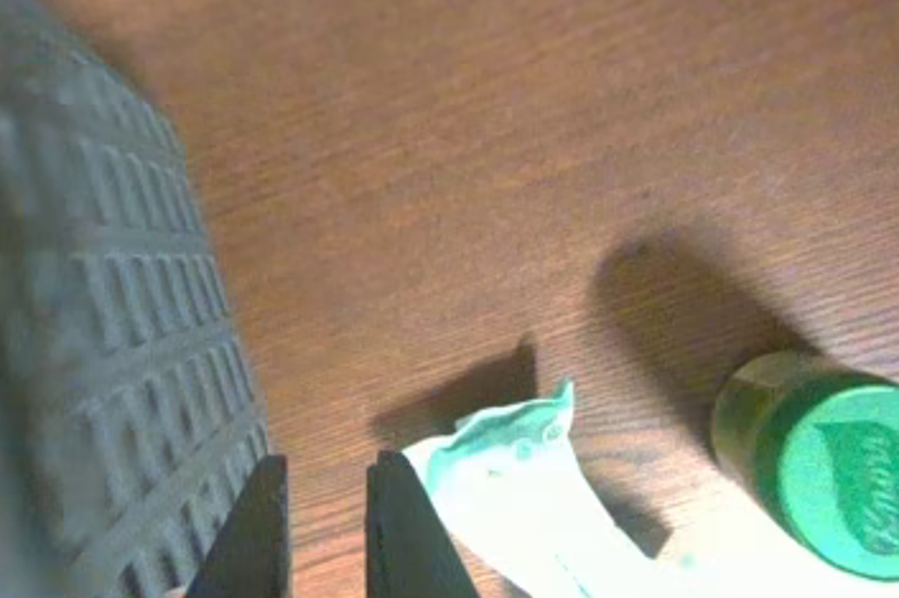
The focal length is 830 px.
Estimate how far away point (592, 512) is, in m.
0.324
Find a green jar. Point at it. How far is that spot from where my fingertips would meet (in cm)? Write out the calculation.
Where the fingertips would meet: pixel (339, 496), depth ≈ 9.5 cm
Green jar: pixel (854, 459), depth ≈ 27.3 cm
Ahead = object depth - fingertip depth = 27.3 - 9.5 = 17.8 cm
Right of the fingertips ≈ 17.1 cm
Down from the fingertips ≈ 5.4 cm
Straight-line distance = √(ahead² + right² + down²) = √(17.8² + 17.1² + 5.4²) = 25.3 cm
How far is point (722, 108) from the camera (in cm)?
36.5
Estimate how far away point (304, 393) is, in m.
0.388
